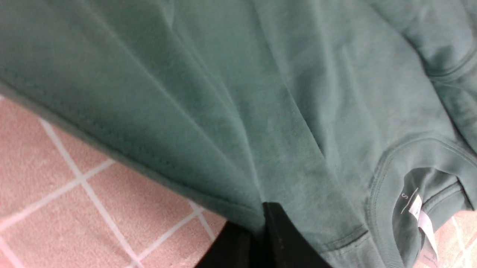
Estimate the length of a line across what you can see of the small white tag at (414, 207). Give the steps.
Actual span ≈ 1.8 cm
Edges: (413, 215), (418, 194)
Span in the image = √((418 - 413)² + (215 - 194)²) = 22 px
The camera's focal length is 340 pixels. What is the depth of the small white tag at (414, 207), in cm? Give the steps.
Distance from the camera = focal length × actual span / span in the image = 340 × 1.8 / 22 = 27.8 cm
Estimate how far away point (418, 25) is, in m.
0.270
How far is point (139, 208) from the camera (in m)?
0.177
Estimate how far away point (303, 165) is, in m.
0.226
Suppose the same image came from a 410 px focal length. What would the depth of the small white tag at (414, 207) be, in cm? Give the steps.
Distance from the camera = focal length × actual span / span in the image = 410 × 1.8 / 22 = 33.5 cm
